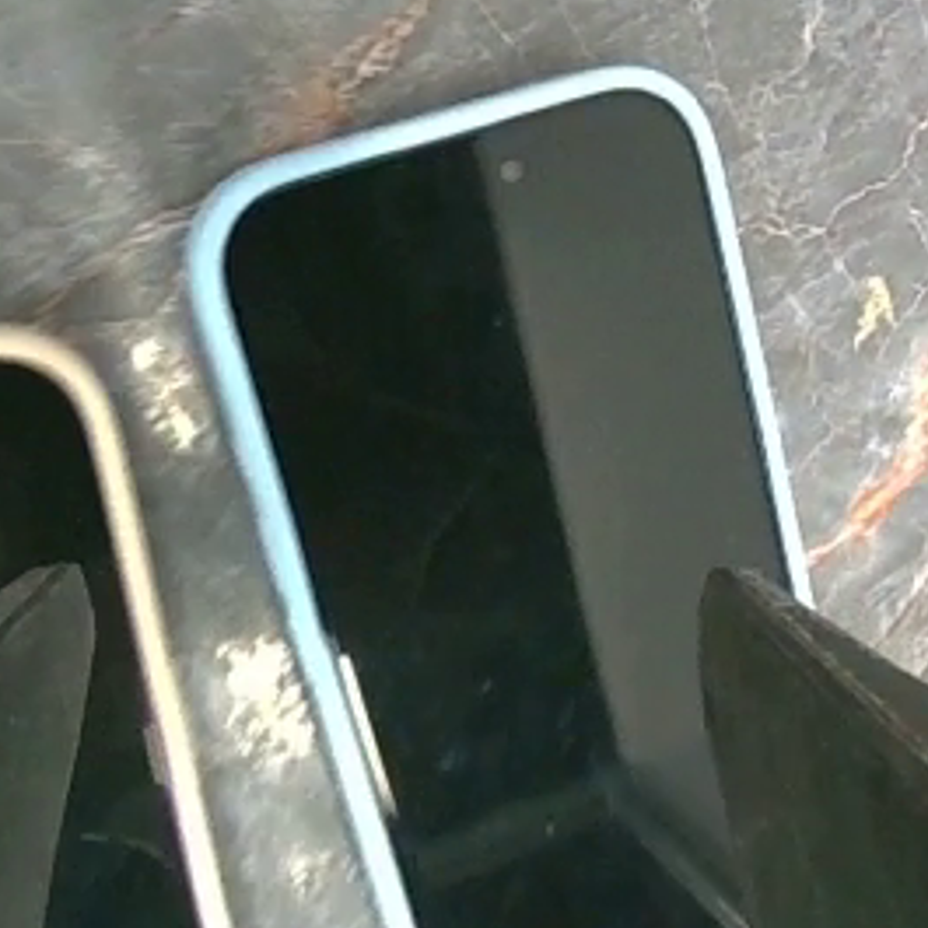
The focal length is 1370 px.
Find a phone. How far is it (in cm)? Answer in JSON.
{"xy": [481, 337], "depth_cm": 18.4}
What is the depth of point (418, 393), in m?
0.18
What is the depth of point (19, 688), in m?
0.12
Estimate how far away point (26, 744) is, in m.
0.13
